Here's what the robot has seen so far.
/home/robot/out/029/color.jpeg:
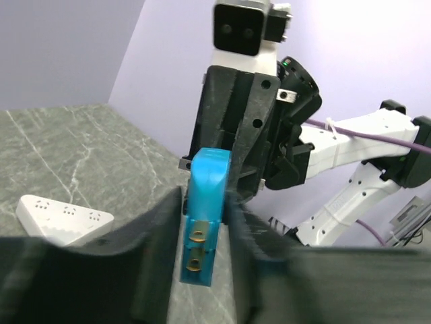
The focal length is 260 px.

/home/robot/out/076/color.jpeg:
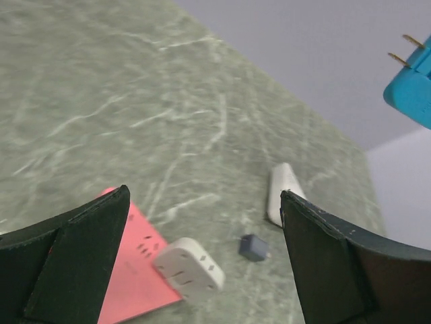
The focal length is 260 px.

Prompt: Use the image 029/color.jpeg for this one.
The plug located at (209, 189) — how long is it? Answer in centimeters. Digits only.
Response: 6.6

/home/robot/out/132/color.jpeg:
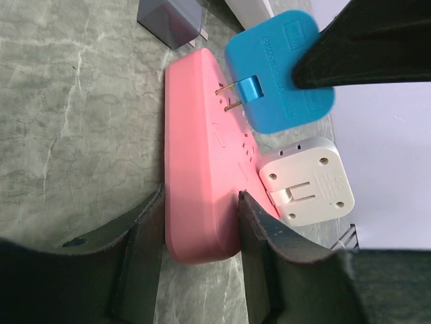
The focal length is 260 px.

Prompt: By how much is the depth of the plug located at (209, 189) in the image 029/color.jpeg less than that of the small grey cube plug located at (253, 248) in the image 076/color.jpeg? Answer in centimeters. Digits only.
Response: 26.8

